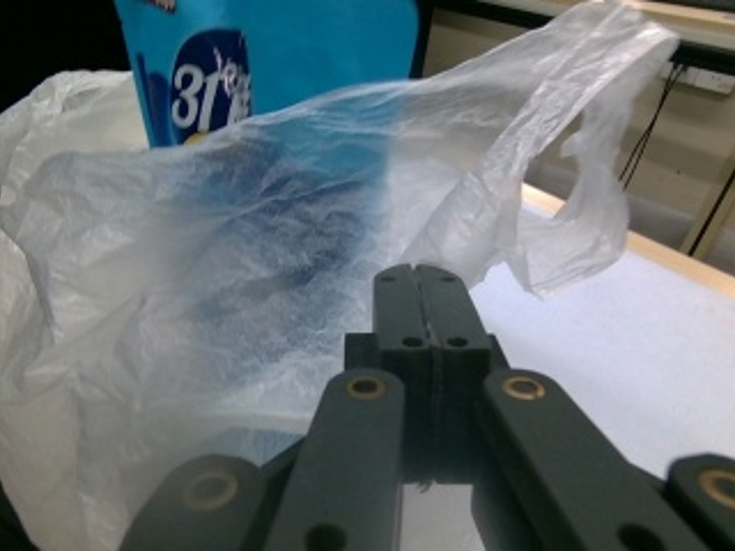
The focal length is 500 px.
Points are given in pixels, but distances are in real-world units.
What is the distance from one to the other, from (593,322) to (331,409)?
0.396 meters

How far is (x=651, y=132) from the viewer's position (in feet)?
4.675

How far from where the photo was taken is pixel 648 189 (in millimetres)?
1506

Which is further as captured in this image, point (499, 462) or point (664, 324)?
point (664, 324)

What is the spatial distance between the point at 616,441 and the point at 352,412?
1.036 ft

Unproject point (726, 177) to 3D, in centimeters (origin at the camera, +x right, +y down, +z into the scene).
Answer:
(98.5, -26.7, 135.3)

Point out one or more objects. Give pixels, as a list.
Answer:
- bag (230, 262)
- packet (276, 56)

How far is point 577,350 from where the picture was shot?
38.5 cm

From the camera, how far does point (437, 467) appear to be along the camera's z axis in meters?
0.082

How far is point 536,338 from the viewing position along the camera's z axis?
39.4cm

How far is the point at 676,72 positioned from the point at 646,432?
1316 millimetres

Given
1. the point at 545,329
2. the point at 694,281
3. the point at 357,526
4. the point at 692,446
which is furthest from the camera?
the point at 694,281

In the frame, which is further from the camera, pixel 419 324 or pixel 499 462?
pixel 419 324

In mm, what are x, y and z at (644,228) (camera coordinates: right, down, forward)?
(979, -167, 1755)

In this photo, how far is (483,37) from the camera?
167.7cm

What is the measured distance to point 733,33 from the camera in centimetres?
118.4

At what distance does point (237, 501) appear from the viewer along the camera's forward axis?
0.171 feet

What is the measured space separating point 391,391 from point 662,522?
34 mm
